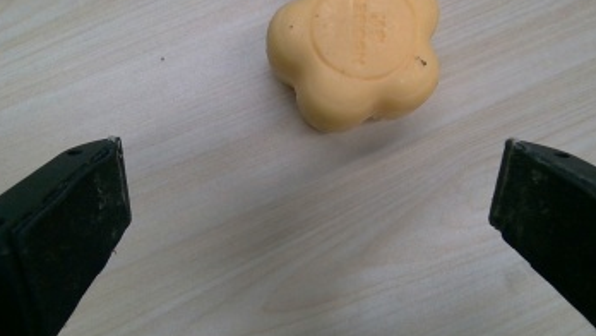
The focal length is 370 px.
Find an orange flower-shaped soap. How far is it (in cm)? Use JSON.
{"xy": [351, 54], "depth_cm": 12.6}
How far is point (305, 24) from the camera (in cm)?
12.7
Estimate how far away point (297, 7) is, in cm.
13.0
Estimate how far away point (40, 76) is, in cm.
16.0
